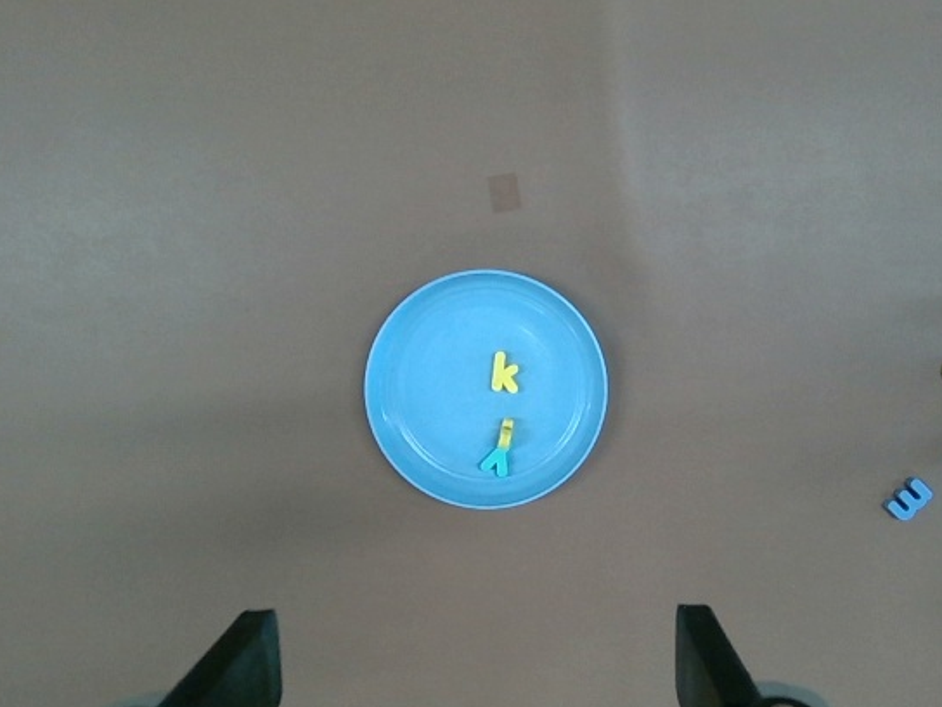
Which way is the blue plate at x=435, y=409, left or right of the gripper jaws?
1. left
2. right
1
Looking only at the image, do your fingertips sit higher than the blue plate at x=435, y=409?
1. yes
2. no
2
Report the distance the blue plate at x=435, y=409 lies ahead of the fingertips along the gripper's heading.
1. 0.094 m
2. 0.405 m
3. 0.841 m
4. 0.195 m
2
